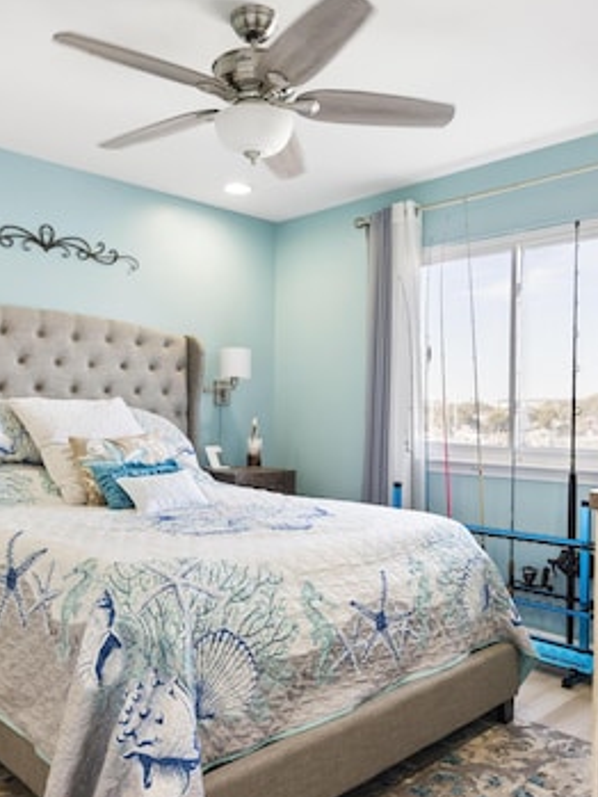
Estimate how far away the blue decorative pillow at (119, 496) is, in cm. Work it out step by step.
Endpoints: (90, 472), (181, 466)
True size ~ 36.8 cm
Size in pixels = sqrt((181 - 90)**2 + (472 - 466)**2) = 91 px
Focal length ~ 690 px
Distance = focal length * true size / size in pixels = 690 * 36.8 / 91 = 279.0 cm
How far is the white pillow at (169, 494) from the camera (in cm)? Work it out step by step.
Endpoints: (117, 482), (209, 501)
True size ~ 37.5 cm
Size in pixels = sqrt((209 - 117)**2 + (501 - 482)**2) = 94 px
Distance = focal length * true size / size in pixels = 690 * 37.5 / 94 = 275.3 cm
